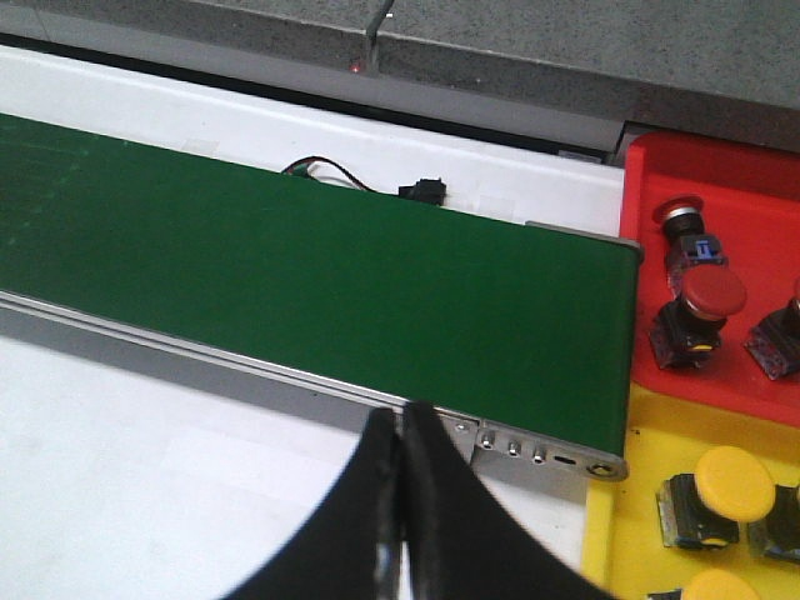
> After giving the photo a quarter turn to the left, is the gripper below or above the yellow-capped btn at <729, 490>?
below
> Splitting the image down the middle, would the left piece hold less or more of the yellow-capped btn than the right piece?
less
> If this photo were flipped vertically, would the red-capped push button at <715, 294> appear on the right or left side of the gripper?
right
